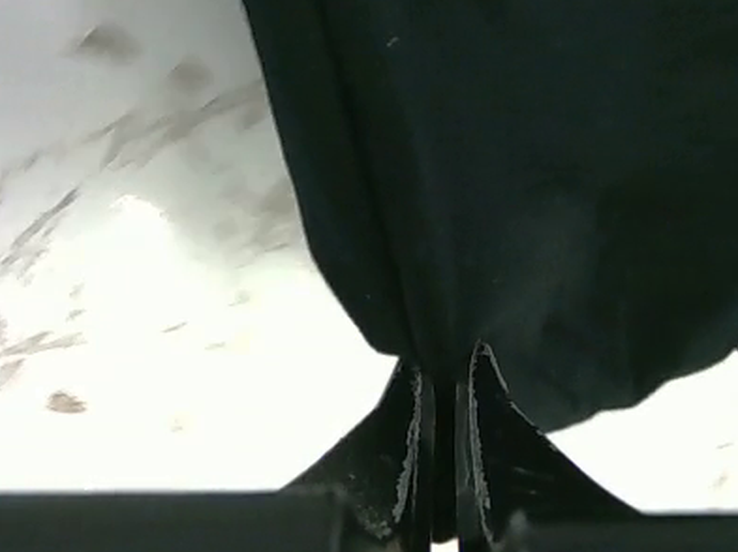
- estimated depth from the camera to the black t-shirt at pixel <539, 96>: 240 millimeters.
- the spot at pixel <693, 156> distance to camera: 280 millimeters.
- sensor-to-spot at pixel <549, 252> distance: 251 millimeters.
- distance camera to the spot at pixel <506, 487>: 77 millimeters.
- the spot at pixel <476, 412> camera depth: 102 millimeters.
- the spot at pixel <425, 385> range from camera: 115 millimeters.
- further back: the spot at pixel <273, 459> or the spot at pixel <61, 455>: The spot at pixel <273, 459>.
